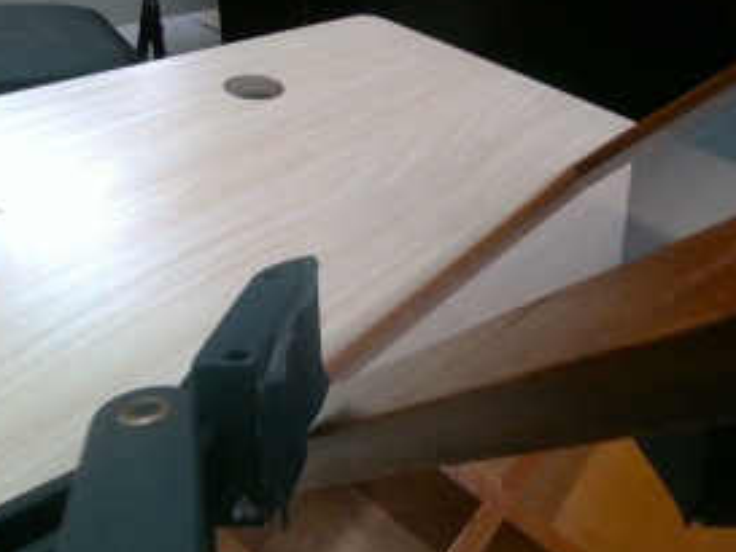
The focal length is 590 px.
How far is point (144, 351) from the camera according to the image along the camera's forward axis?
270 millimetres

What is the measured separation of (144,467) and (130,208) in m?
0.313

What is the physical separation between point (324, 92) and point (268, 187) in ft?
0.514

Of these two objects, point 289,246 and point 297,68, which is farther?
point 297,68

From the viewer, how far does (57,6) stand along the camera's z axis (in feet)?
3.694

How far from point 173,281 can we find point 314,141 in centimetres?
17.6

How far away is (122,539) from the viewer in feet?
0.176

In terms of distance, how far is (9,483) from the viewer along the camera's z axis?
0.719ft

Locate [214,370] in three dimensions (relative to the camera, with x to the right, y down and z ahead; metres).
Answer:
(-0.019, 0.012, 0.075)

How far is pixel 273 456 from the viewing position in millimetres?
82

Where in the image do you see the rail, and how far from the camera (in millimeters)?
(642, 356), 50 millimeters

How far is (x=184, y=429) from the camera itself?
2.63 inches

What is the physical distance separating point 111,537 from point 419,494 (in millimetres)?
188

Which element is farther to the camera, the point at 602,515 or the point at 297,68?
the point at 297,68

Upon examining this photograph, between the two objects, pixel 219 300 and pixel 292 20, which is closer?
pixel 219 300

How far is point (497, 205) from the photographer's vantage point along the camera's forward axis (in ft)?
1.313

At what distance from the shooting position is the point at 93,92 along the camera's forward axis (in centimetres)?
44.8

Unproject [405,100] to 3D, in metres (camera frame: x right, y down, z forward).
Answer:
(0.034, -0.154, 0.508)
